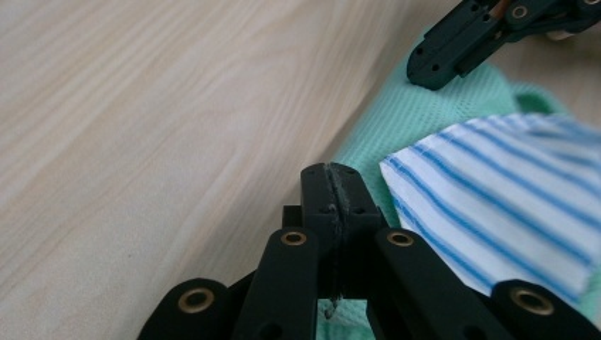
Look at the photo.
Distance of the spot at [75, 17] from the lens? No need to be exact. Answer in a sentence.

That's 154 millimeters.

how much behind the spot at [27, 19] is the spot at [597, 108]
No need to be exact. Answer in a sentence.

It's 51 millimeters farther away.

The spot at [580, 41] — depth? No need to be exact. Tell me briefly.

Roughly 220 millimeters from the viewpoint.

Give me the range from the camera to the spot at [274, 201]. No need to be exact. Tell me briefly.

Maybe 137 millimeters.

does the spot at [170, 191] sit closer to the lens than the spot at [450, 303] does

no

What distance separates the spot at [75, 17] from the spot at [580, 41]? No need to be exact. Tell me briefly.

Roughly 323 millimeters in a straight line.

